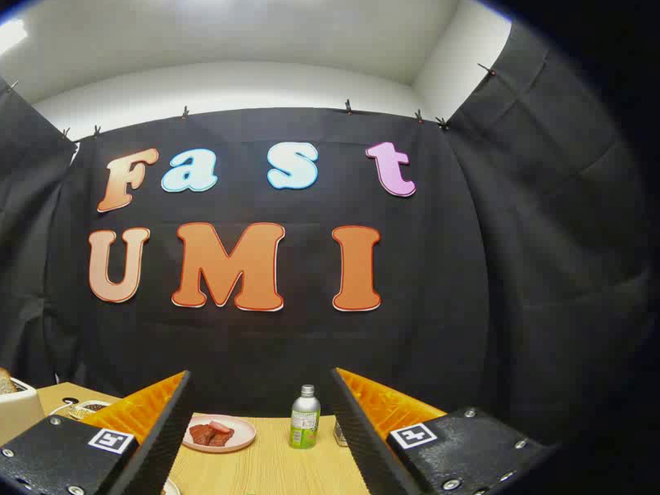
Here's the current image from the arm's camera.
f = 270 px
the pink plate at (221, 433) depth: 42.9cm
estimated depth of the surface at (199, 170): 93.4cm
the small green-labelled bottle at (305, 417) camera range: 42.5cm
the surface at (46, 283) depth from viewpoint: 66.3cm
